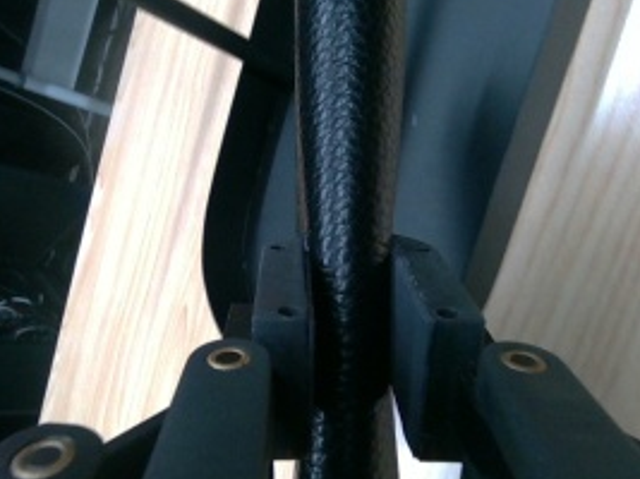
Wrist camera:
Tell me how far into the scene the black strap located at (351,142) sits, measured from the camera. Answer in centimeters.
9.8
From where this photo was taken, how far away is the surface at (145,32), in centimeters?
41.2
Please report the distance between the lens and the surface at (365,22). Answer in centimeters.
9.8
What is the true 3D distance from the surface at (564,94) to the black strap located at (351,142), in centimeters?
13.5
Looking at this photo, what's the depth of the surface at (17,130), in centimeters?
157.1
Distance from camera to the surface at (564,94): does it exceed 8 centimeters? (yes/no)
yes
